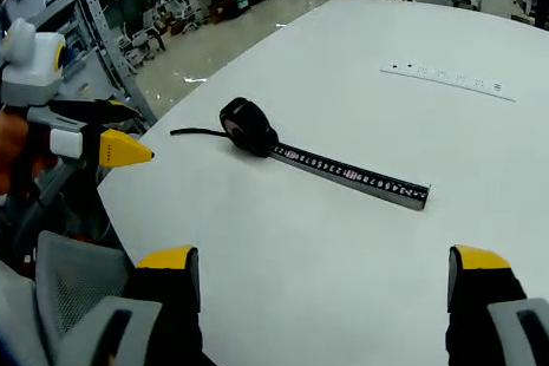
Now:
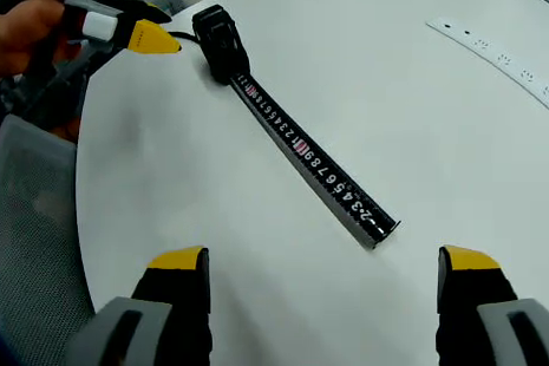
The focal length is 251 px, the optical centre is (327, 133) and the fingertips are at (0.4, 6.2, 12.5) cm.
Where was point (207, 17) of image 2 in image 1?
[236, 109]
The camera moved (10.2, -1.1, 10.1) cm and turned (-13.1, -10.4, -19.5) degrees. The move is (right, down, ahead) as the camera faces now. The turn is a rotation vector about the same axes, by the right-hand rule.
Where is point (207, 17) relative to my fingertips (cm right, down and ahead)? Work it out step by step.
Match in image 1: (236, 109)
Lens distortion: too large to triangulate
Depth ≈ 24.3 cm
Right of the camera ≈ -13.8 cm
Down from the camera ≈ -13.4 cm
From the fingertips = (right, down, depth) − fingertips = (-13.8, -13.4, 24.3) − (0.4, 6.2, 12.5) = (-14.2, -19.6, 11.8) cm
Would closing now pinch that exact spot? no
